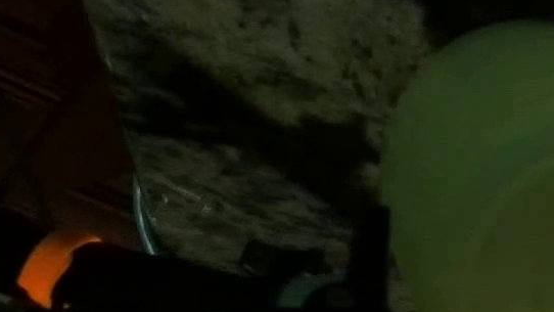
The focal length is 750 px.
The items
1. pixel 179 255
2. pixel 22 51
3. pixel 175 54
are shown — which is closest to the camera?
pixel 175 54

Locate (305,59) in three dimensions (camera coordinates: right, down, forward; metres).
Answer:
(0.011, -0.037, 0.289)

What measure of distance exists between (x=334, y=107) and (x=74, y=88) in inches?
28.38

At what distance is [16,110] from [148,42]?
2.206 feet

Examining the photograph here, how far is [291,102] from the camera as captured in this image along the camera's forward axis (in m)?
0.32

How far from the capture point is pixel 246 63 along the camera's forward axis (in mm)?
310

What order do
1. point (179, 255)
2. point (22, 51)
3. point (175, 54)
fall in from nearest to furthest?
point (175, 54)
point (179, 255)
point (22, 51)

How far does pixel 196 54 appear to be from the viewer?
32.2 centimetres

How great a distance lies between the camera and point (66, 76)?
0.98 metres

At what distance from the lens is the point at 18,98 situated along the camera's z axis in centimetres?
96.3

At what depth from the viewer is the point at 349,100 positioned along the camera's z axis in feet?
0.97

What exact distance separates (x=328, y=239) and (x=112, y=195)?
0.52 m

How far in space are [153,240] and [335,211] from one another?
0.658 feet

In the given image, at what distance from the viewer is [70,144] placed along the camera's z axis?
0.93m

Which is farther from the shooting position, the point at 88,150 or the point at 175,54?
the point at 88,150

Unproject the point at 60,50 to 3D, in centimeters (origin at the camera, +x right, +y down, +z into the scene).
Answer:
(-26.4, -13.1, 100.0)

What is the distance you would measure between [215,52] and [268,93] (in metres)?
0.03

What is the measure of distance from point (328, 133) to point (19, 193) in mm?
659

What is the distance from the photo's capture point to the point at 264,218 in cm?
43.4

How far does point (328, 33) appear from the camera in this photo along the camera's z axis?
268 millimetres

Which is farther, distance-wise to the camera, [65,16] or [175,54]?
[65,16]

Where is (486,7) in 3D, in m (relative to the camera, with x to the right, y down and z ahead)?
(0.064, -0.045, 0.223)
